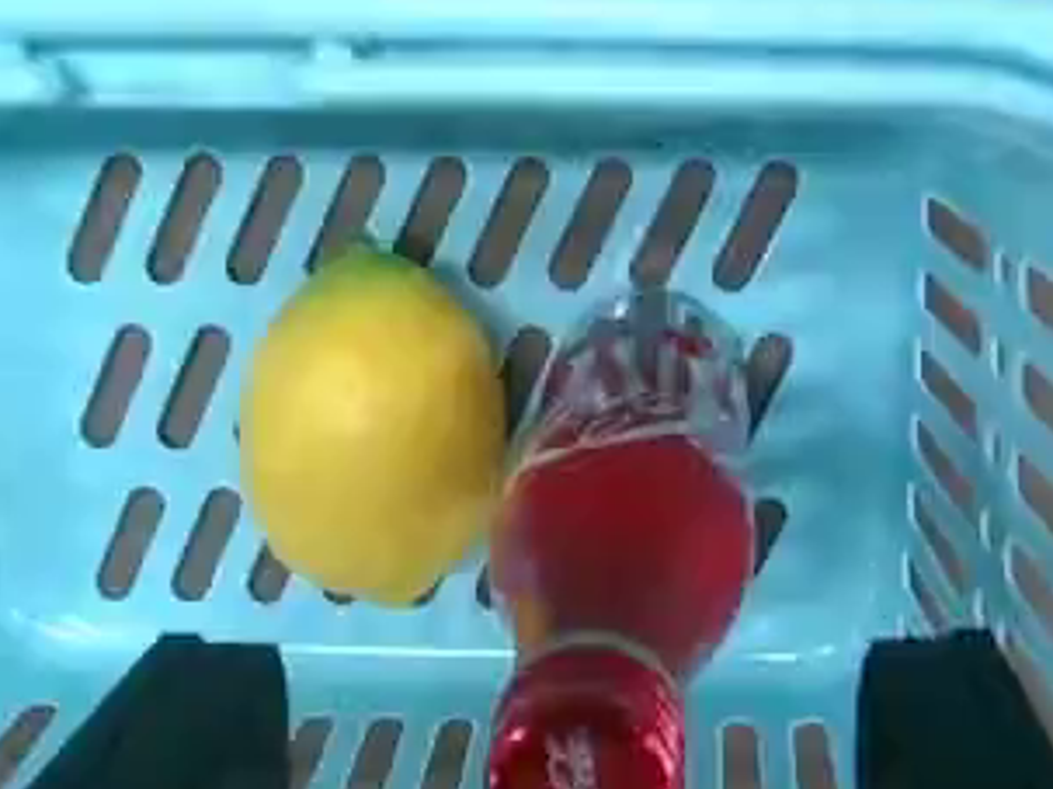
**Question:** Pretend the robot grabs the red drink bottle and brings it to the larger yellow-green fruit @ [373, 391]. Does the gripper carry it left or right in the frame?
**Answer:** Left

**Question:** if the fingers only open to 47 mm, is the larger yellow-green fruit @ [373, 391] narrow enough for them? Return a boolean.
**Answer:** False

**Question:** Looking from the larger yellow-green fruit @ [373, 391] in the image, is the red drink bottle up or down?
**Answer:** Down

